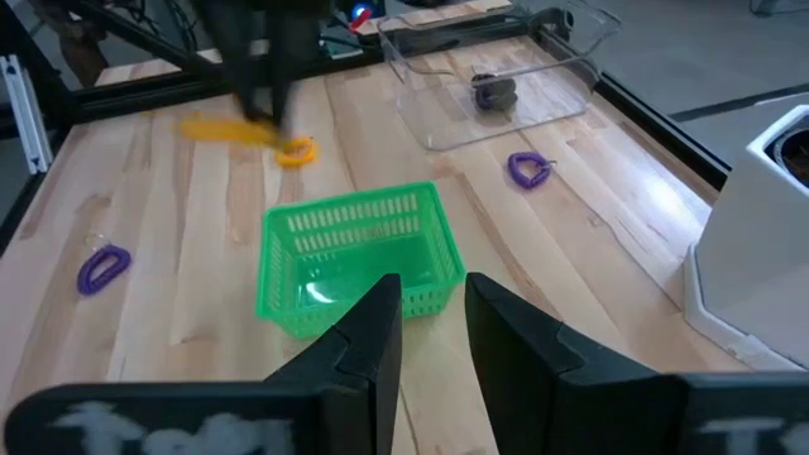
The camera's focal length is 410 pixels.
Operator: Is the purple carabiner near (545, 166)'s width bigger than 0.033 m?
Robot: Yes
